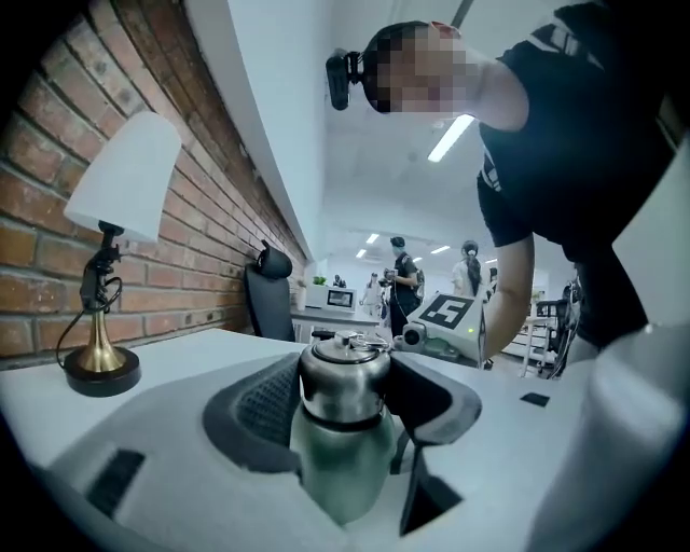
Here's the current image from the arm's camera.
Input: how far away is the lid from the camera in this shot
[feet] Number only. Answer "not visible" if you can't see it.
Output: 0.3
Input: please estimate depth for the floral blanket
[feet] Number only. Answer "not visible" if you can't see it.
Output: not visible
